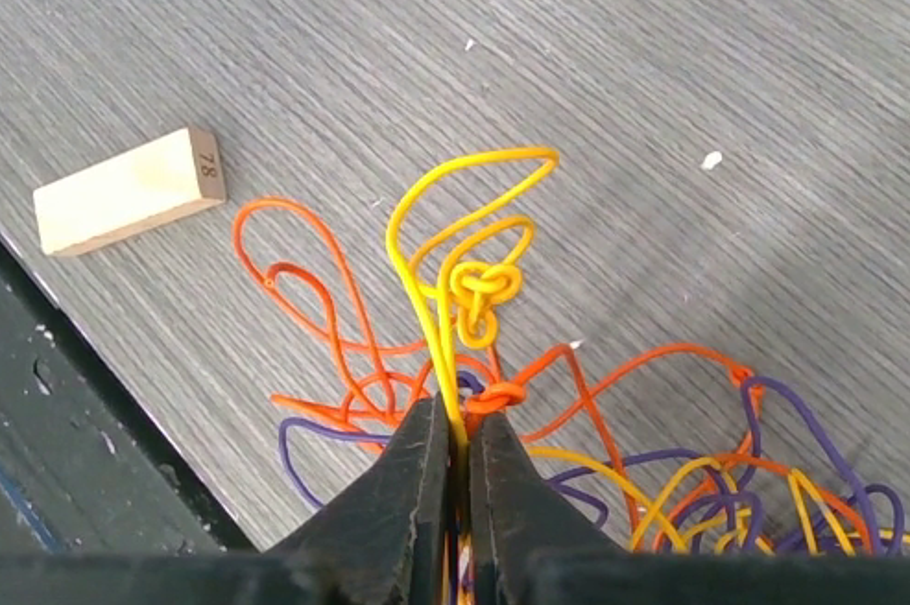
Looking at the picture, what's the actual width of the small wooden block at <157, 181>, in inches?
~1.1 inches.
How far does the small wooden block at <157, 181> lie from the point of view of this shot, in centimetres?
~26.7 centimetres.
